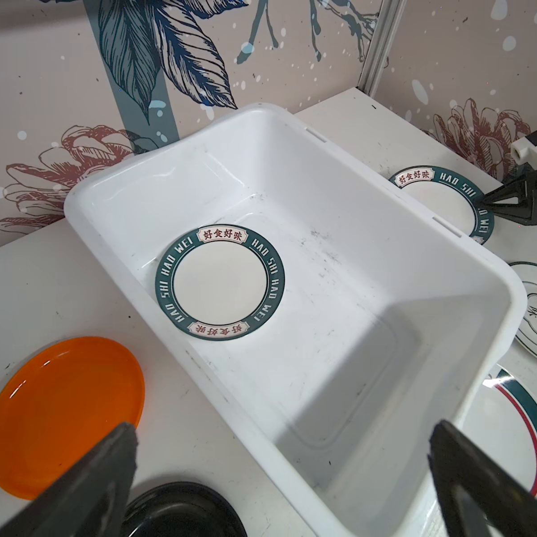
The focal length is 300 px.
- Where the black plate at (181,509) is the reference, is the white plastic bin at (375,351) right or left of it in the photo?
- right
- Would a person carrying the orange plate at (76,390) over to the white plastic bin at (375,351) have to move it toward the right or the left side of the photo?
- right
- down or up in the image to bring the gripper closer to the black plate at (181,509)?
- down
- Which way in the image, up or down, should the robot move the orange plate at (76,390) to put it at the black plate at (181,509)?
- down
